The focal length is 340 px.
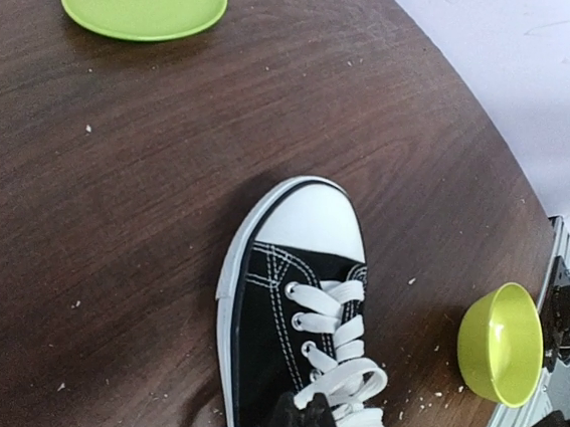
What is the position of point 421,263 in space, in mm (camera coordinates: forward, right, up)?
(279, 120, -44)

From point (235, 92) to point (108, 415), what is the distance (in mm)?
240

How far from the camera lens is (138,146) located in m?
0.208

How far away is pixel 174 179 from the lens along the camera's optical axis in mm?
211

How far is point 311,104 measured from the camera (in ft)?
0.945

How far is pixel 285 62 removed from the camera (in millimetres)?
295

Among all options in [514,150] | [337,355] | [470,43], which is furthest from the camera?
[514,150]

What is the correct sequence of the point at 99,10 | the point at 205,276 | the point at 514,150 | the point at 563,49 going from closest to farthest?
1. the point at 205,276
2. the point at 99,10
3. the point at 563,49
4. the point at 514,150

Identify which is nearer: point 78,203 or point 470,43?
point 78,203

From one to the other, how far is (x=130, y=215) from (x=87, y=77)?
0.114m

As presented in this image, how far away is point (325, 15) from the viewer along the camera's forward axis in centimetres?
35.8

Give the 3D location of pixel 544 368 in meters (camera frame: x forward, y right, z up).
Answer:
(0.318, 0.338, -0.198)

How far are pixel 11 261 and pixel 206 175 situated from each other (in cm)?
13.7

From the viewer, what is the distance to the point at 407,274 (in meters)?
0.267

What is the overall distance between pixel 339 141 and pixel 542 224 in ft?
1.329

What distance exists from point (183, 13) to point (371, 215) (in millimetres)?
242

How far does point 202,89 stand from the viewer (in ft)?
0.804

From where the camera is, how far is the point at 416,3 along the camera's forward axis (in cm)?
49.2

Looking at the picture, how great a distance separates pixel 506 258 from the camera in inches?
13.73

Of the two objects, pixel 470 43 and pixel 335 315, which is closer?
pixel 335 315

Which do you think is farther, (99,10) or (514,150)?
(514,150)

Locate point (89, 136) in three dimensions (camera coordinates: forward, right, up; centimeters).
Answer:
(19.5, -12.9, 5.2)

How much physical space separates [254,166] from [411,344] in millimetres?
185
